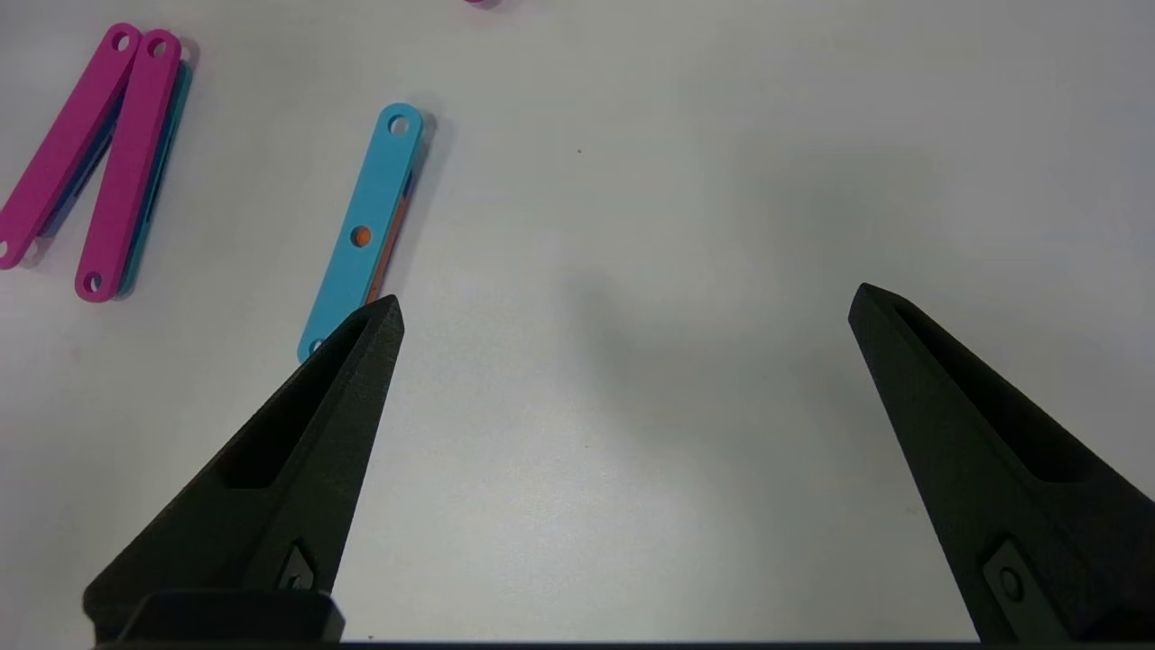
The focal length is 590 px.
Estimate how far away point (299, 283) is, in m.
0.258
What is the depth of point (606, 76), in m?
0.249
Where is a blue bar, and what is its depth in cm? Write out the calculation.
Pixel: (366, 225)
Edges: (340, 229), (391, 247)
Span in the image = √((391 − 340)² + (247 − 229)²) = 54 px
True span ≈ 2.2 cm
Distance from the camera = focal length × true span / span in the image = 590 × 2.2 / 54 = 24.0 cm
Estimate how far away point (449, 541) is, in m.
0.236
